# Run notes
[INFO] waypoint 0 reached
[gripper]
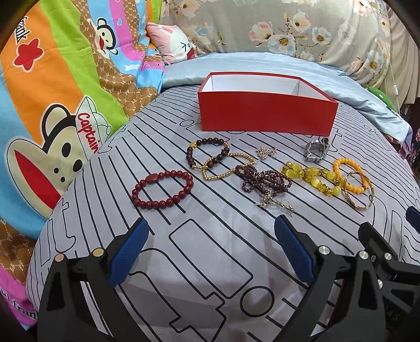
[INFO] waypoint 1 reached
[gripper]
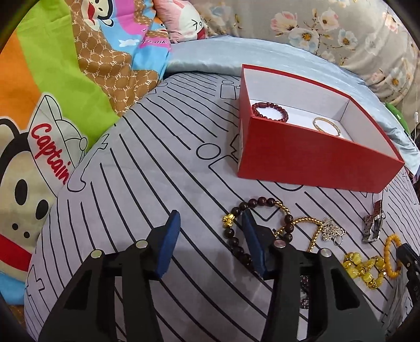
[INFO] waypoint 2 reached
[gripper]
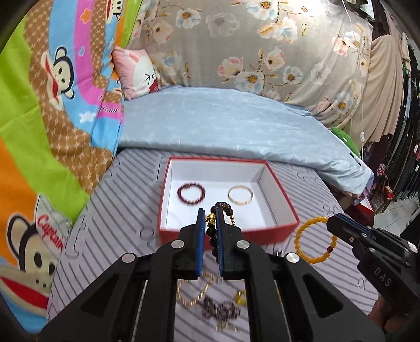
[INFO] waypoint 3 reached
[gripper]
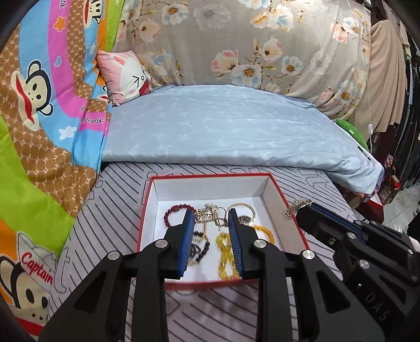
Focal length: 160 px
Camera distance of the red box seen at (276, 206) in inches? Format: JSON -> {"value_in": 11.0}
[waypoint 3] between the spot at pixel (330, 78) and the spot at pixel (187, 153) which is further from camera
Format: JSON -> {"value": "spot at pixel (330, 78)"}
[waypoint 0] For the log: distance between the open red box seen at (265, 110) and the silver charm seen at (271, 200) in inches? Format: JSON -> {"value_in": 5.4}
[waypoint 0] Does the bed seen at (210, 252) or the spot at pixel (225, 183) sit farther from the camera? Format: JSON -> {"value": "spot at pixel (225, 183)"}
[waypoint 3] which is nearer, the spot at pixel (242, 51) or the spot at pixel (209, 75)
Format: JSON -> {"value": "spot at pixel (242, 51)"}
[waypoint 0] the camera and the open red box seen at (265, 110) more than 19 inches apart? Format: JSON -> {"value": false}
